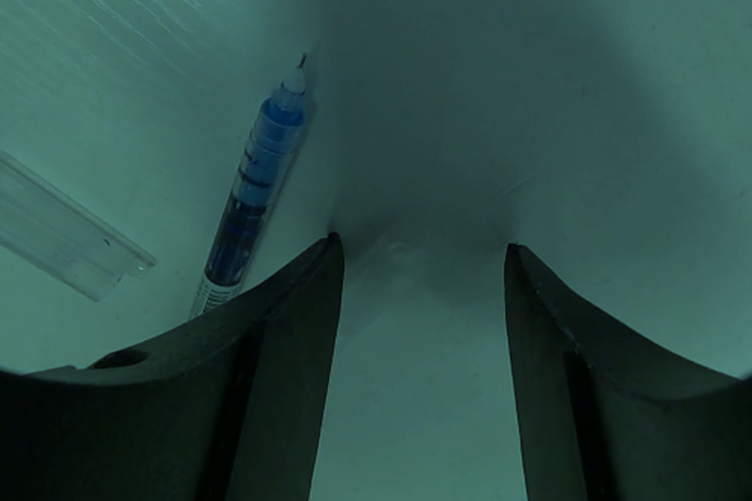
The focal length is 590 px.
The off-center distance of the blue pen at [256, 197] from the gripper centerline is 0.037 m left.
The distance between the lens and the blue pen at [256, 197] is 0.132 m.
